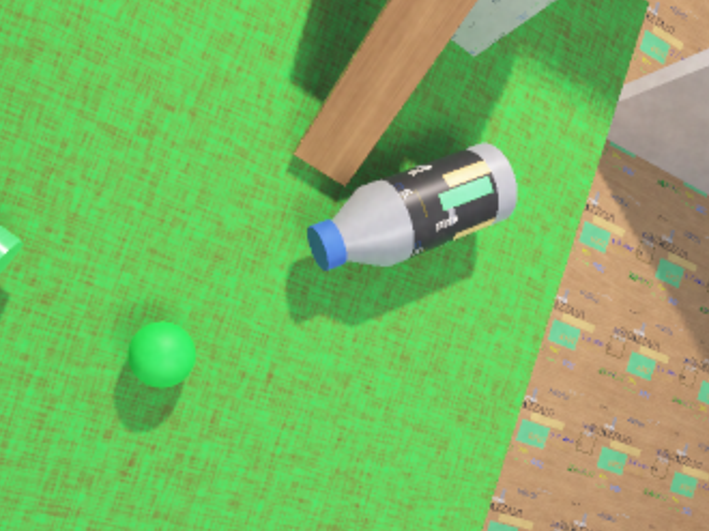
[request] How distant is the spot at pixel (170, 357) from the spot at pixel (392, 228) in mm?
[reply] 153
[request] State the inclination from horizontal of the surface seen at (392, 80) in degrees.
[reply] 39
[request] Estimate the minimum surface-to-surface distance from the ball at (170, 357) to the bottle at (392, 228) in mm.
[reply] 94
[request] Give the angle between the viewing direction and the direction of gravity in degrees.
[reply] 21
